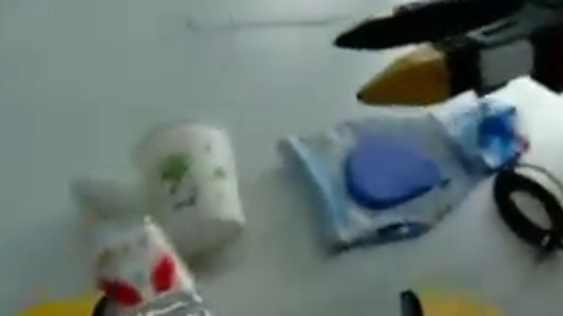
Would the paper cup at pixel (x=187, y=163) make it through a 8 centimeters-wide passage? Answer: Yes
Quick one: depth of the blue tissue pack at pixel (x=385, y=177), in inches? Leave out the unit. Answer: 14.2
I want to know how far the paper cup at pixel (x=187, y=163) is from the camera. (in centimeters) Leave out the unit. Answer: 27.1
